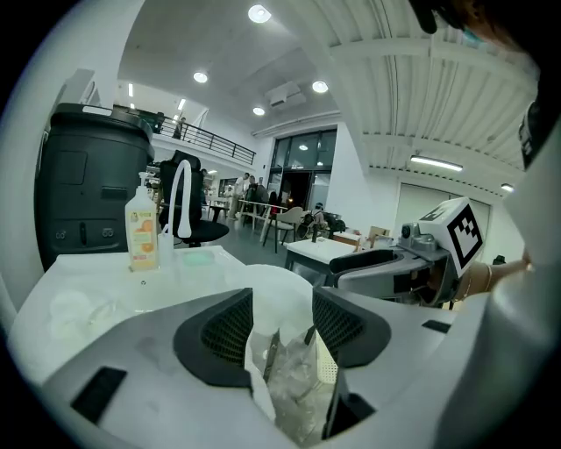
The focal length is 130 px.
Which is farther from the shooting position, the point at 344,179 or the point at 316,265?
the point at 344,179

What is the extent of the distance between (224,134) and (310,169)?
14.335 ft

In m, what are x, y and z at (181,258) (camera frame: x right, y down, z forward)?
(-0.389, 0.126, 0.420)

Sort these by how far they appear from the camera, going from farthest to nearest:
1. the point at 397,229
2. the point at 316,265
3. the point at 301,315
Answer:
the point at 397,229
the point at 316,265
the point at 301,315

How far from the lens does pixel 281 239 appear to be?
2.82 m

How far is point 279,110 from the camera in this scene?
4.94 meters

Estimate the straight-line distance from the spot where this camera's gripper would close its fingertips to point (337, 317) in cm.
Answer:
4.5

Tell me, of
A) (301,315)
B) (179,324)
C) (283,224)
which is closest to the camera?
(179,324)

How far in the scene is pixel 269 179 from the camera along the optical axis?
22.386 ft

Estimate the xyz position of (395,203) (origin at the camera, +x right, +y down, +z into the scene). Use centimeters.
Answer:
(351.8, -69.7, 344.4)

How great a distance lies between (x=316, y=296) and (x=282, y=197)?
6.41m

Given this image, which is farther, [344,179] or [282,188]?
[282,188]

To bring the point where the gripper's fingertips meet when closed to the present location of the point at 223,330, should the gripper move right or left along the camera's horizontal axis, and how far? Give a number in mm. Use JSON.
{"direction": "left", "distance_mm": 47}

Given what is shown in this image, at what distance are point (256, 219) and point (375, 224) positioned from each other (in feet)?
12.25

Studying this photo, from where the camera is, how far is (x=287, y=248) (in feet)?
3.18

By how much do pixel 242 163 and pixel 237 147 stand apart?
0.85m

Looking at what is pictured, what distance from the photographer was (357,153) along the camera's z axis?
109.56 inches

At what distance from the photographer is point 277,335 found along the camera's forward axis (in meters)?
0.26

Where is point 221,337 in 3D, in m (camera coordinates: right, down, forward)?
(-0.040, 0.072, 0.065)

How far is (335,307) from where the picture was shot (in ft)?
0.27

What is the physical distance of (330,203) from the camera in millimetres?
4704

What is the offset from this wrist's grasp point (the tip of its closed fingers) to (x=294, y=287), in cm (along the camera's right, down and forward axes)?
(1.6, 9.9, 19.7)

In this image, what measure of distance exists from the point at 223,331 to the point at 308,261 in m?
0.86

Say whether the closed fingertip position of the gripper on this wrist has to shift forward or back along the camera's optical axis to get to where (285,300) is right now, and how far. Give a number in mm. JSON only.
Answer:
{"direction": "forward", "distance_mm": 168}

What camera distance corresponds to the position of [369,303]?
2.67 inches

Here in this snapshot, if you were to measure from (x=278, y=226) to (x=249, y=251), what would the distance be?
0.61 metres

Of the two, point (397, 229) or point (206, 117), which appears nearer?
point (397, 229)
